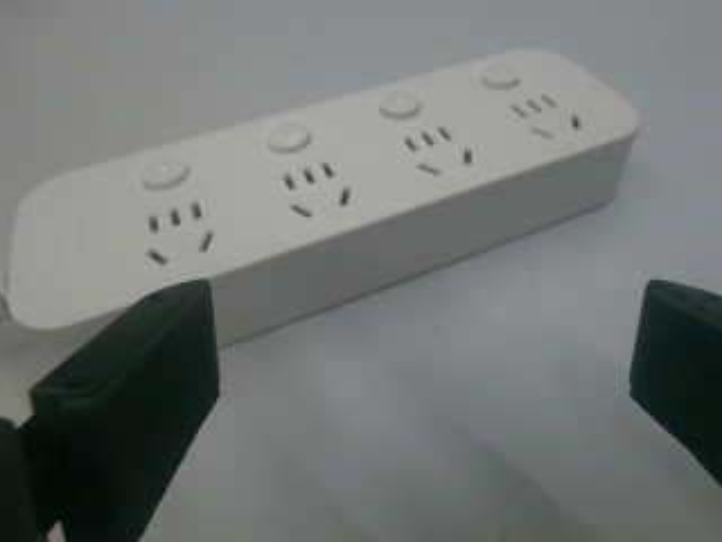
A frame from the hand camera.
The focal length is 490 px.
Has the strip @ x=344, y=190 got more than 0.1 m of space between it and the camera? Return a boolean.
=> True
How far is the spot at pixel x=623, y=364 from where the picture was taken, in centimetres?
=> 14.1 cm
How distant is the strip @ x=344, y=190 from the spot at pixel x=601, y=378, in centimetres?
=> 9.3 cm
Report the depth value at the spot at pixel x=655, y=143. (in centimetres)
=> 20.7 cm
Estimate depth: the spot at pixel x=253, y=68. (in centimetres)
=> 26.6 cm
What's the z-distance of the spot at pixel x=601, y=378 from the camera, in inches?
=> 5.5 in
